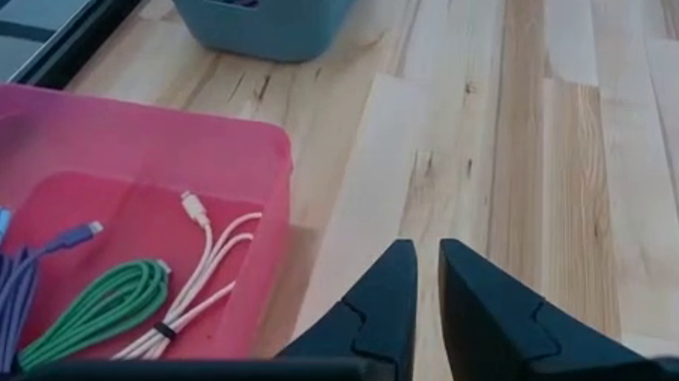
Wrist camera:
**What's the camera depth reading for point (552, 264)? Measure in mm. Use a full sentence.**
The depth of point (552, 264) is 278 mm.

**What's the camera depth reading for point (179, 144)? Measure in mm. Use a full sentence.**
The depth of point (179, 144) is 288 mm.

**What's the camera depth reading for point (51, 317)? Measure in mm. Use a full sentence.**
The depth of point (51, 317) is 274 mm.

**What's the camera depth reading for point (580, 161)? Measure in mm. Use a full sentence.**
The depth of point (580, 161) is 322 mm.

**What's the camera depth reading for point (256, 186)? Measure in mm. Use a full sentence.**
The depth of point (256, 186) is 298 mm.

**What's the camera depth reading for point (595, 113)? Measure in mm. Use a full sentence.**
The depth of point (595, 113) is 348 mm.

